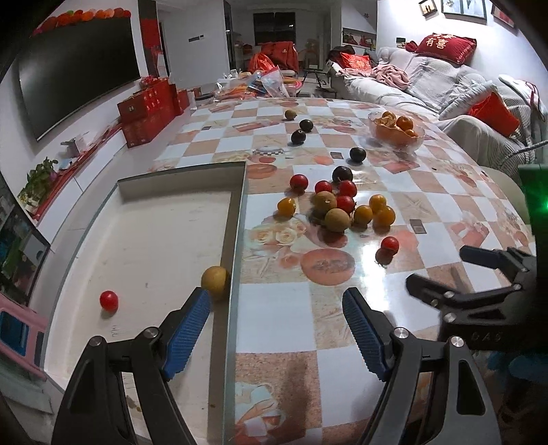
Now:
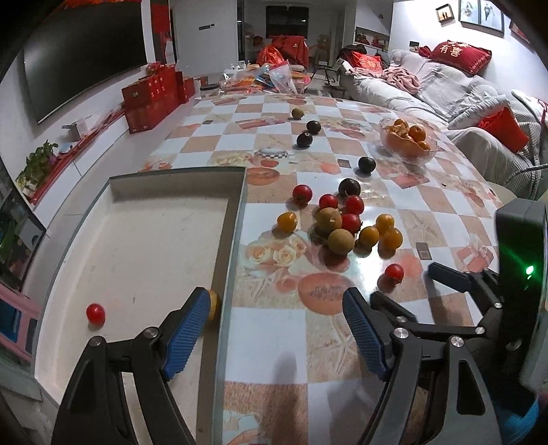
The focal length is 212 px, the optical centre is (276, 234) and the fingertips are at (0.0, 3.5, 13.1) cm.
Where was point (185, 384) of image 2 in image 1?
[196, 359]
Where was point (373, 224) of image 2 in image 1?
[366, 204]
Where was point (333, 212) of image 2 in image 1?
[327, 194]
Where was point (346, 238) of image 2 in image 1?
[341, 215]
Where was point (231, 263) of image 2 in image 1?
[237, 246]
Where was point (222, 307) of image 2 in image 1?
[231, 285]
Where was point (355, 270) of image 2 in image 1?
[353, 245]
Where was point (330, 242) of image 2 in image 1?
[328, 222]
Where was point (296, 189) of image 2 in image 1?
[292, 179]
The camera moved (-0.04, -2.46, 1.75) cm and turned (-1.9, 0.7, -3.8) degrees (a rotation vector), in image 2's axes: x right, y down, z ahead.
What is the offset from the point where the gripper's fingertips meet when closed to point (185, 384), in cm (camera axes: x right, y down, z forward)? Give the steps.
In image 1: (196, 359)
Lens distortion: too large to triangulate
Depth by eye ≈ 11.6 cm
Right of the camera ≈ -6.7 cm
Down from the camera ≈ 11.1 cm
From the fingertips = (right, down, depth) - fingertips = (-6.7, 11.1, 11.6) - (0.0, 3.5, 13.1) = (-6.7, 7.6, -1.5) cm
Between the fingers? no
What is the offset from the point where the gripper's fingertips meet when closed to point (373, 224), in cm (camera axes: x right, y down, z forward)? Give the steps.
In image 1: (366, 204)
Lens distortion: small
Corrected for the turn = (366, 204) rotated by (1.9, -0.7, 3.8) degrees = (365, 203)
Disparity in y = 203 - 224 = -21 px
Pixels from centre = 203 - 234 = -31 px
Depth = (focal length · move down - pixels from centre · move ahead) / disparity = (212 · (-2.46) - (-31) · 1.75) / (-21) = (-521.52 - (-54.25)) / (-21) = -467.27 / (-21) = 22.3 cm
Right of the camera ≈ 11.0 cm
Down from the camera ≈ -1.2 cm
From the fingertips = (right, down, depth) - fingertips = (11.0, -1.2, 22.3) - (0.0, 3.5, 13.1) = (11.0, -4.7, 9.2) cm
Between the fingers? no
